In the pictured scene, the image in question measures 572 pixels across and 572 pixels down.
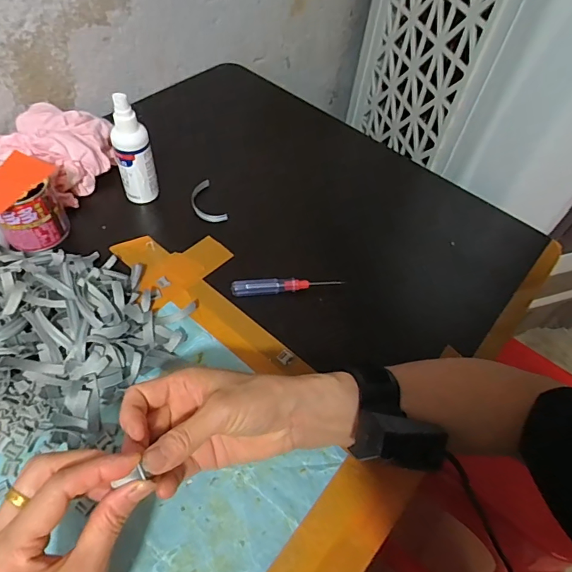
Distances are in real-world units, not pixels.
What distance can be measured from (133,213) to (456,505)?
629 mm

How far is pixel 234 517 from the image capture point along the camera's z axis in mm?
338

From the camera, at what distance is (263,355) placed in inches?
16.49

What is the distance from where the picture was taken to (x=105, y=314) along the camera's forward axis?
41.1 cm

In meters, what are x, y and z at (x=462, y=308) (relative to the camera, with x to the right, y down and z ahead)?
(0.237, 0.031, 0.584)

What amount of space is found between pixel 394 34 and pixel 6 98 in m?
0.641

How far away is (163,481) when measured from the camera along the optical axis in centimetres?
27.5

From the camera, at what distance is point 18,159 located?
0.451 metres

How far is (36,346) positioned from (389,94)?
758mm

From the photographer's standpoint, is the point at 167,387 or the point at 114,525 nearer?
the point at 114,525

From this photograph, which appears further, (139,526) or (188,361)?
(188,361)

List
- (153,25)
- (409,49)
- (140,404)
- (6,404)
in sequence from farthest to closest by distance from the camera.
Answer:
1. (409,49)
2. (153,25)
3. (6,404)
4. (140,404)

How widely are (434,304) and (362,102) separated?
0.554m

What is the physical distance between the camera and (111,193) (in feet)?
1.767

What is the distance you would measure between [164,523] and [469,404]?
252 millimetres

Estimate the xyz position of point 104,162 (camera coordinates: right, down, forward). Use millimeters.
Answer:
(-222, -151, 530)

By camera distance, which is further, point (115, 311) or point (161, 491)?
point (115, 311)

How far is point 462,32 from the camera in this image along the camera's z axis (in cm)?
63.6

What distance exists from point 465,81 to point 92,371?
63.7cm

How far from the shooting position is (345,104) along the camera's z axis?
1096 millimetres

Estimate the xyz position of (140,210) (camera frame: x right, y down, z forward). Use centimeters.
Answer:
(-18.5, -9.6, 54.9)

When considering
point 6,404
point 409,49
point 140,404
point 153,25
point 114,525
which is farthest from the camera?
point 409,49

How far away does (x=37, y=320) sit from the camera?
1.277 feet
